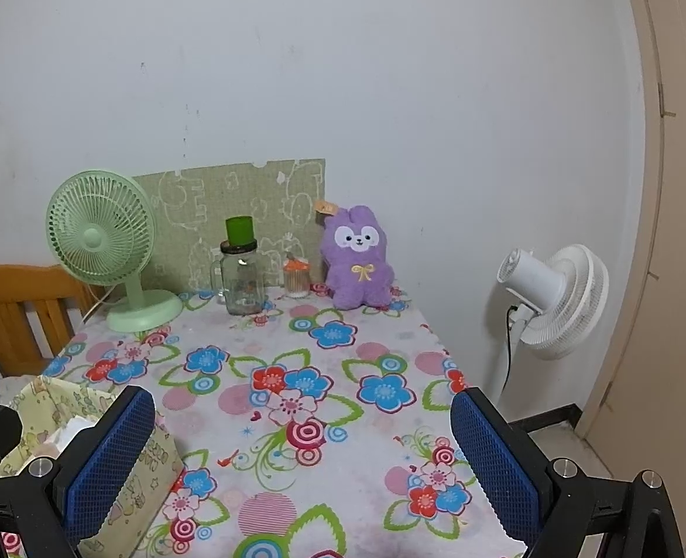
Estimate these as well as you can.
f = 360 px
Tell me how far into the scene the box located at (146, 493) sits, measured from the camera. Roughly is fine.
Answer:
~10 in
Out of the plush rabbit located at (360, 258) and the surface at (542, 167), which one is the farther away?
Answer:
the surface at (542, 167)
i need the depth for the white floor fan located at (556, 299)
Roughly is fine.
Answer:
~29 in
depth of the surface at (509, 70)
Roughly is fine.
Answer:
~29 in
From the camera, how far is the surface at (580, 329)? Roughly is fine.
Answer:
~26 in
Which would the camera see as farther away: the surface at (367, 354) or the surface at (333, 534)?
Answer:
the surface at (367, 354)
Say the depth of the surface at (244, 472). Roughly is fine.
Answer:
~14 in
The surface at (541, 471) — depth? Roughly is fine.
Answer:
~3 in
